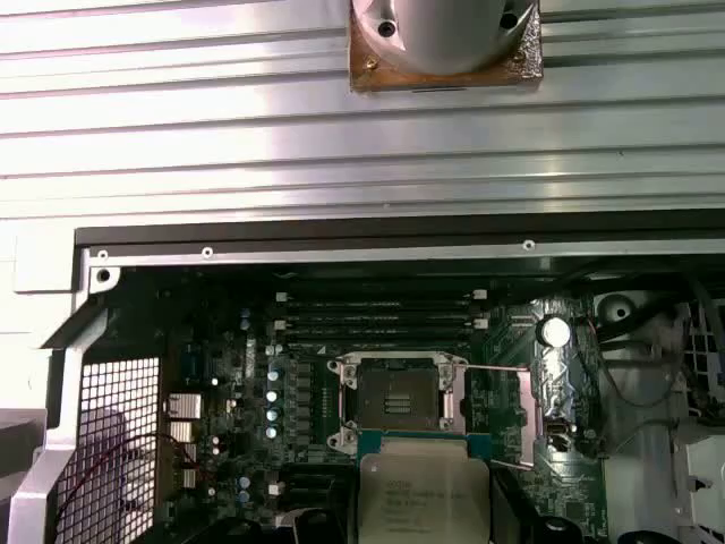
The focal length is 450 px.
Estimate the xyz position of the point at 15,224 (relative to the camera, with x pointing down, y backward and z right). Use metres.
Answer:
(-0.023, -0.193, -0.152)

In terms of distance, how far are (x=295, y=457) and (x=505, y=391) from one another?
0.158 m

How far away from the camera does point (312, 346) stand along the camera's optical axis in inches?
12.84

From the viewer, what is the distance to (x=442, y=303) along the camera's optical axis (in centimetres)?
31.7

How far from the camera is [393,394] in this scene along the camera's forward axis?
1.042ft

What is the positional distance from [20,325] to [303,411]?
18.4cm

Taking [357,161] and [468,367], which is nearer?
[357,161]

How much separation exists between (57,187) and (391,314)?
0.211 m

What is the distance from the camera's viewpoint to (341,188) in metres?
0.196

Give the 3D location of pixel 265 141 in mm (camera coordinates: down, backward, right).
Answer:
(-62, -201, -44)

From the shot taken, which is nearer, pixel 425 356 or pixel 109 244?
pixel 109 244

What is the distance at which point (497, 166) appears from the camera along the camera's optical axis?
0.195 meters

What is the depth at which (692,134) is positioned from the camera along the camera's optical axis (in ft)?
0.625

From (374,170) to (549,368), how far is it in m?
0.206

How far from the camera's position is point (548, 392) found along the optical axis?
315 mm

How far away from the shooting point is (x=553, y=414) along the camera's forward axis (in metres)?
0.314

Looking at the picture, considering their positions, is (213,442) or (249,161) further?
(213,442)

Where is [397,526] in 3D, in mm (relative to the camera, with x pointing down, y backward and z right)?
(77, -139, 10)

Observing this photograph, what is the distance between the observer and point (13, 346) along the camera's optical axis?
0.194 m

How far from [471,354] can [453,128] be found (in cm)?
17.4

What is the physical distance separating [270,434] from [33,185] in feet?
0.704
